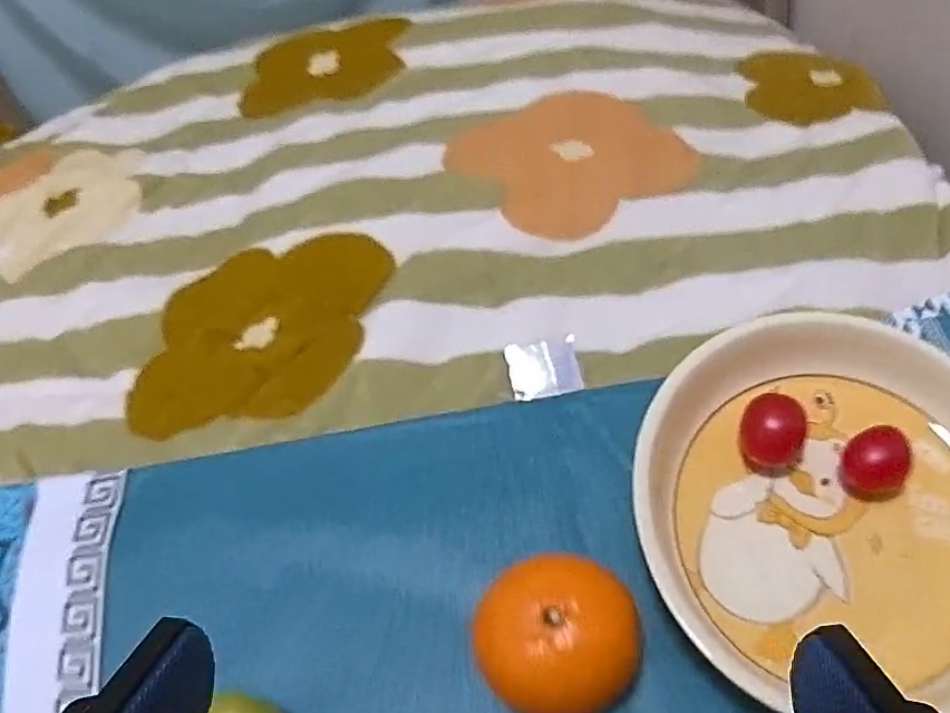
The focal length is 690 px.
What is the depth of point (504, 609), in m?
0.23
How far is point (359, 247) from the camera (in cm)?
67.4
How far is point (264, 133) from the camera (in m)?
0.85
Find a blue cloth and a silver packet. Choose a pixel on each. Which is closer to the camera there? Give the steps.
Blue cloth: at (354, 528), depth: about 30.2 cm
Silver packet: at (543, 367), depth: about 57.8 cm
Depths: 30.2 < 57.8
Closer to the camera: blue cloth
